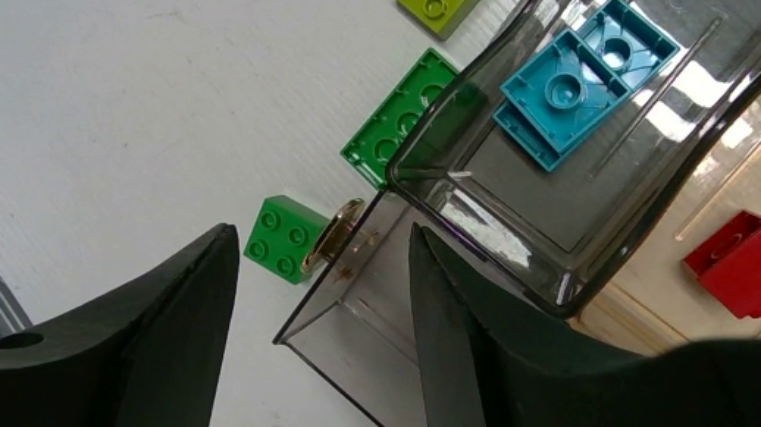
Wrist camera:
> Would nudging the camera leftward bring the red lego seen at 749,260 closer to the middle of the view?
no
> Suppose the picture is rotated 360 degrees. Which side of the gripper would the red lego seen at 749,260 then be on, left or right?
right
